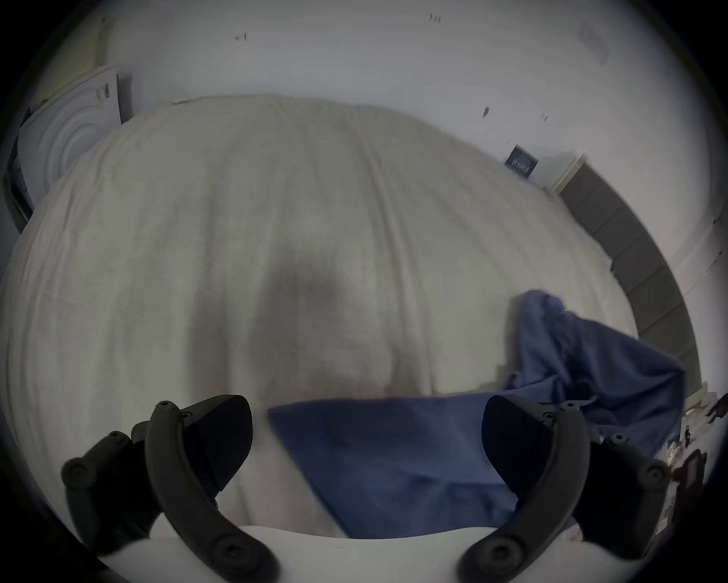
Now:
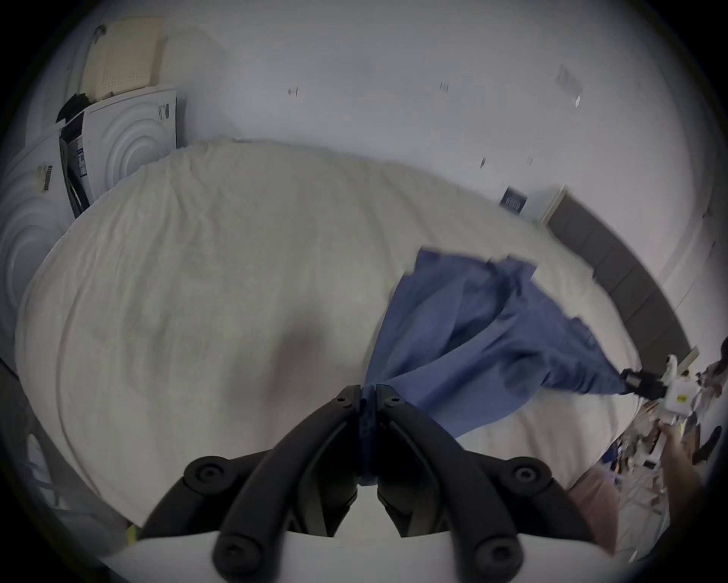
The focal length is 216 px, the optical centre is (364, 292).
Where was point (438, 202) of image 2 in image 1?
[419, 154]
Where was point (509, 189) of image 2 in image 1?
[516, 148]
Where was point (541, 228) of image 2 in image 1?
[554, 198]
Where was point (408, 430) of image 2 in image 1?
on the gripper
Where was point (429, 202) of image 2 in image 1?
[404, 152]
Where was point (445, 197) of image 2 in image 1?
[432, 148]
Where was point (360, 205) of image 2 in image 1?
[267, 164]
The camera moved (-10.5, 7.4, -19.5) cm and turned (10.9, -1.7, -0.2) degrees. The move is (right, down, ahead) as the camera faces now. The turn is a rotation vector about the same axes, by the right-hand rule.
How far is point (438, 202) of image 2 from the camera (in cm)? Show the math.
Same point in image 1: (419, 154)
Lens distortion: too large to triangulate
Estimated depth: about 61.2 cm
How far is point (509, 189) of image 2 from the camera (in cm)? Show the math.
Same point in image 1: (516, 148)
Lens distortion: too large to triangulate
Estimated depth: about 97.1 cm
